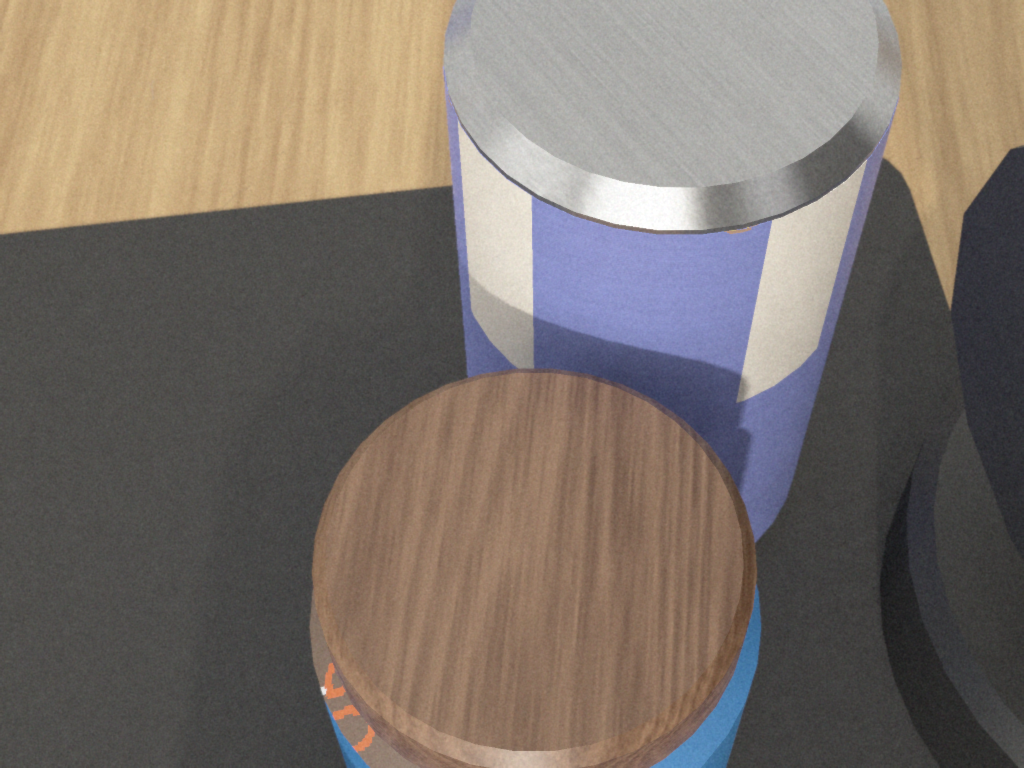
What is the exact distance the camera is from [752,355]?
0.24 meters

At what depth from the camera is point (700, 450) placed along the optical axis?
0.22 metres

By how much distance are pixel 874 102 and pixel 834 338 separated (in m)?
0.13

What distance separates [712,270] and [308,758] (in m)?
0.13

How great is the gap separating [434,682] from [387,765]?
2.1 cm

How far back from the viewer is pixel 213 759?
0.29 metres

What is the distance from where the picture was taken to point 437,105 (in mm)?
379

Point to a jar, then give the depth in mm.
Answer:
(535, 583), 208 mm

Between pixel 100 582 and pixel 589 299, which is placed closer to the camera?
pixel 589 299

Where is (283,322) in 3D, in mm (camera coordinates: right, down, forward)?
(-50, -14, 346)

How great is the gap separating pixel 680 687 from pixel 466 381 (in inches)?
2.15

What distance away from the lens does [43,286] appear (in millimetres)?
352

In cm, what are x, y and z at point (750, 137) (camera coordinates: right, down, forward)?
(3.2, -3.3, 21.3)

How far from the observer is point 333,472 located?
0.33 m

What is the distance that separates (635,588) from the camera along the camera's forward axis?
208 millimetres

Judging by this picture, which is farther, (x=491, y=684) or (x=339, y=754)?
(x=339, y=754)

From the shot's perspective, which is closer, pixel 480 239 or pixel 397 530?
pixel 397 530

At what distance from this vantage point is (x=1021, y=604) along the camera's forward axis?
0.27 m
